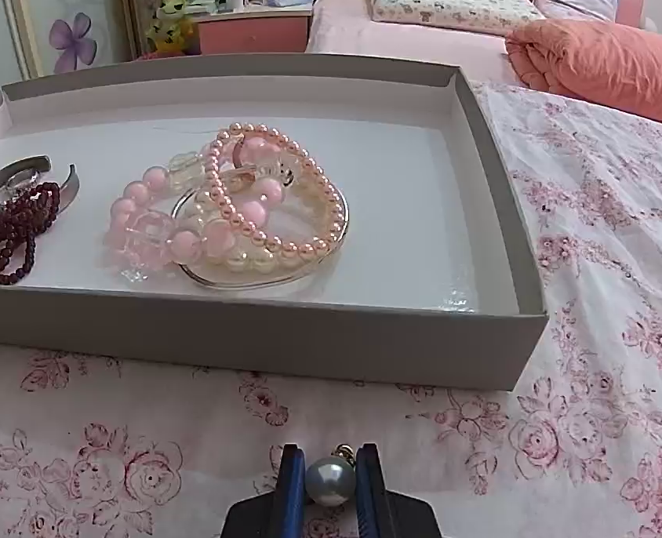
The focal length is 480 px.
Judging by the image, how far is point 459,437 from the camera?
129mm

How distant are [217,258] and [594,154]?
241 mm

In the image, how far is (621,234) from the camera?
8.12 inches

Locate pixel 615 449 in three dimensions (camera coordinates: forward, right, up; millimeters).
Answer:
(124, 89, -53)

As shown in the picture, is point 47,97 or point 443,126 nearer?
point 443,126

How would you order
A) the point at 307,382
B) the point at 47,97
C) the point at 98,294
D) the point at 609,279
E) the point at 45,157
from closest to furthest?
the point at 98,294
the point at 307,382
the point at 609,279
the point at 45,157
the point at 47,97

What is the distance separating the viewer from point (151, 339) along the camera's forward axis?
0.13 m

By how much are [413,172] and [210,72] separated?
0.15m

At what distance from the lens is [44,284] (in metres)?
0.17

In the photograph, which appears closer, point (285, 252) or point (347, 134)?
point (285, 252)

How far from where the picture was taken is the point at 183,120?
27.4cm

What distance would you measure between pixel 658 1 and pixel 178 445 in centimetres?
269.6

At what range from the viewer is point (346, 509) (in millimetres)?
113

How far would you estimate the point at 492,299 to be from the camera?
161 mm

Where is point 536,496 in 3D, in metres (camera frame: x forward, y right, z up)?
(0.115, 0.058, -0.061)

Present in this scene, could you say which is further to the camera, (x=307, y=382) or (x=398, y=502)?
(x=307, y=382)

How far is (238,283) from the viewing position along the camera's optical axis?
168 millimetres

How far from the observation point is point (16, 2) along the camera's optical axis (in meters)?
1.12

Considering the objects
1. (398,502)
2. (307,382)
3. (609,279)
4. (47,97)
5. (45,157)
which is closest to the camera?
(398,502)

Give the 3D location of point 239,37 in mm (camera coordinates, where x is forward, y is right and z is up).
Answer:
(1738, -353, 926)

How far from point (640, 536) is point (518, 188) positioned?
173 mm

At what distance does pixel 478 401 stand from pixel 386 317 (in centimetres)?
4.6

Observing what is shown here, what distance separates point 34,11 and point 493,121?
5.347 feet
